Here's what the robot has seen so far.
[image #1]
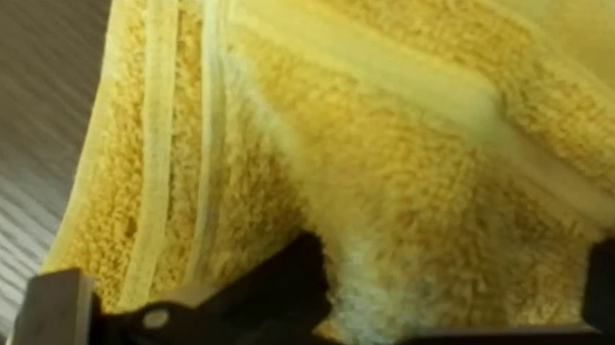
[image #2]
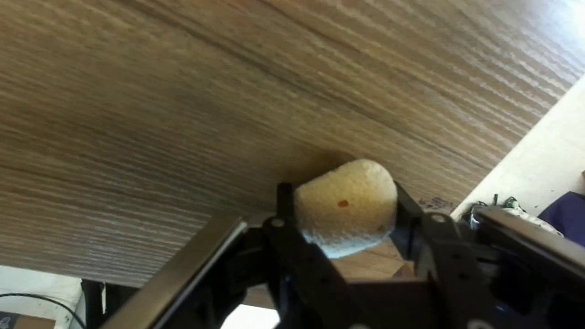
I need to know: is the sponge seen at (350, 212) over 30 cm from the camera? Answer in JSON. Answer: {"answer": false}
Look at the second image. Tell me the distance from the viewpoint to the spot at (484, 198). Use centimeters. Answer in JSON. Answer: {"answer_cm": 126.8}
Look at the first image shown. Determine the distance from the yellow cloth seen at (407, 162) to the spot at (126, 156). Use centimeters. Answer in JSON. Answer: {"answer_cm": 7.1}
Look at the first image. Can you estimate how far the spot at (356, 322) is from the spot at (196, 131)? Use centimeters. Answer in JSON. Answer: {"answer_cm": 6.2}
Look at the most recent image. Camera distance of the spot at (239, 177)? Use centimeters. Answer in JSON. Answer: {"answer_cm": 16.0}
